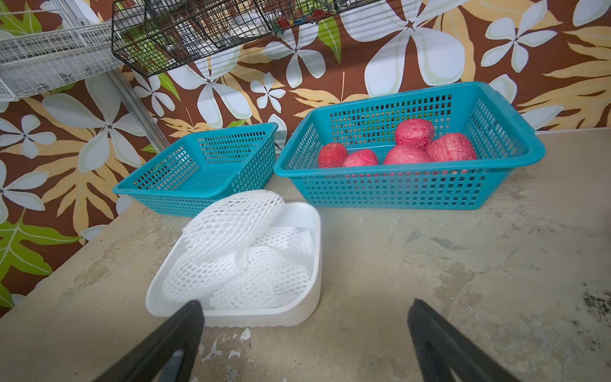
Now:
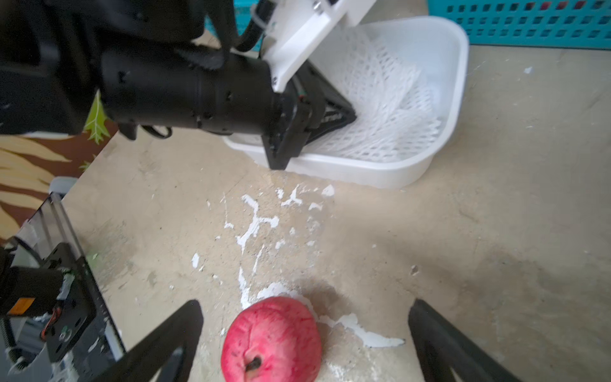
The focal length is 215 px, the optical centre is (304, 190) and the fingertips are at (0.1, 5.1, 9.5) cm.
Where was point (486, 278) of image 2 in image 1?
[363, 380]
